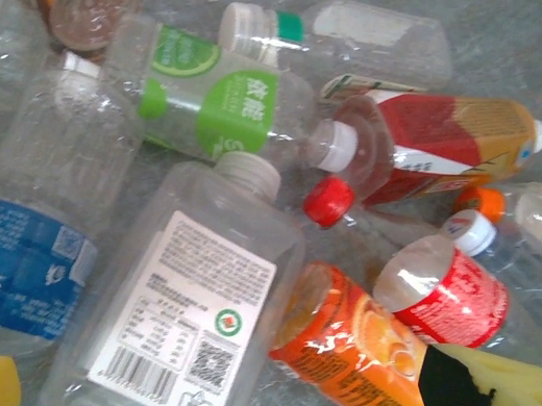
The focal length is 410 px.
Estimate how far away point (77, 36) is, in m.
0.239
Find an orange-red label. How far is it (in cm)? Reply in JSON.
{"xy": [353, 350], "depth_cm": 20.0}
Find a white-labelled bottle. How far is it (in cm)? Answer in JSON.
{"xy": [348, 47], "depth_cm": 27.2}
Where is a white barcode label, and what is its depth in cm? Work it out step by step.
Position in the image: (170, 355)
Endpoints: (127, 296), (246, 344)
Size in the image = √((246 - 127)² + (344 - 296)²) = 128 px
True size ≈ 6.0 cm
Depth = focal length · true size / size in the image = 410 · 6.0 / 128 = 19.2 cm
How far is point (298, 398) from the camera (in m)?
0.248
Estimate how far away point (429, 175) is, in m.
0.257
